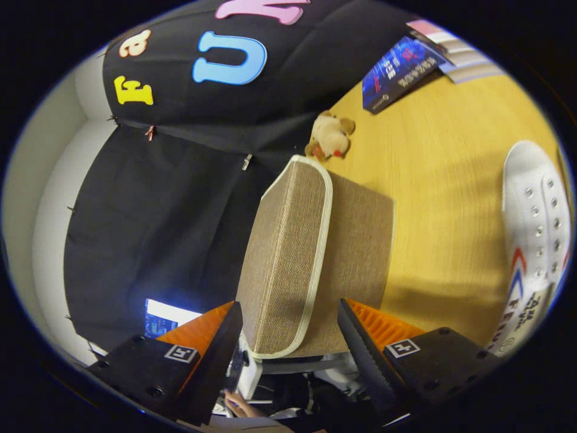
i need the depth for pixel (224, 223)
Report lengths in mm. It's roughly 1089 mm from the lens.
Would you say the small tan plush toy located at (330, 137) sits under 1000 mm away from the camera? Yes.
Estimate, in the real 3D scene, the distance from the smooth yellow wooden worktop located at (442, 180) to the beige woven-fabric storage box located at (315, 252). Report lengths in mm. I'd say 212 mm.
